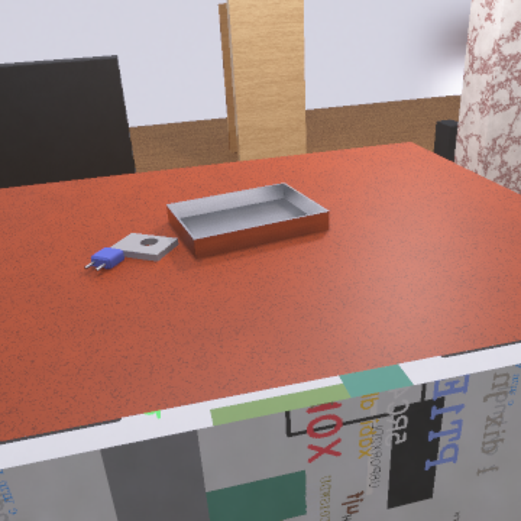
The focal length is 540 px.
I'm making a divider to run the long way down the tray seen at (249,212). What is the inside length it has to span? ~8.1 inches
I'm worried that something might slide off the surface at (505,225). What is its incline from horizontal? ~0 deg
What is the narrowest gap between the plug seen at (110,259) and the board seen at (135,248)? ~0.3 inches
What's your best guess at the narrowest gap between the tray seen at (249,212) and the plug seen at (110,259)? ~3.6 inches
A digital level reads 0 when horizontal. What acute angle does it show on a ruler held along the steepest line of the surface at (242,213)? ~2 deg
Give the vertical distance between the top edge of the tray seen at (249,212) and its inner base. ~1.1 inches
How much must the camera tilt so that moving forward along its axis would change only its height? ~64 deg
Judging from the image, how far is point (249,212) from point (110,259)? ~10.4 inches
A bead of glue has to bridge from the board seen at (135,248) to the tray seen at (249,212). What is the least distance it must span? ~0.4 inches
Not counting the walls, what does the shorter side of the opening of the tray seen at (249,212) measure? ~6.1 inches
